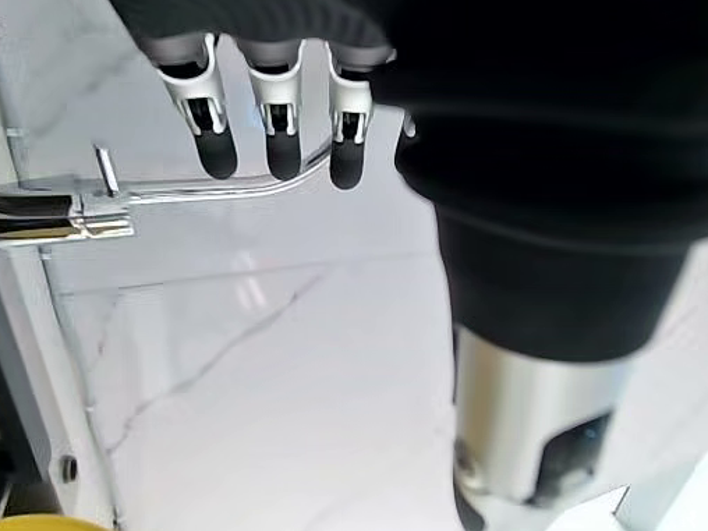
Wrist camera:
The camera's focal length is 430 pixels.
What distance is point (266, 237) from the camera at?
Roughly 20.6 inches.
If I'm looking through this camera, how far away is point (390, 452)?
Its depth is about 31.4 inches.
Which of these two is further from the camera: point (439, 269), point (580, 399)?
Point (439, 269) is the more distant one.
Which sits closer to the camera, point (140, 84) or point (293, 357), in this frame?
That's point (140, 84).
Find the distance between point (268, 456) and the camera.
Roughly 26.8 inches.
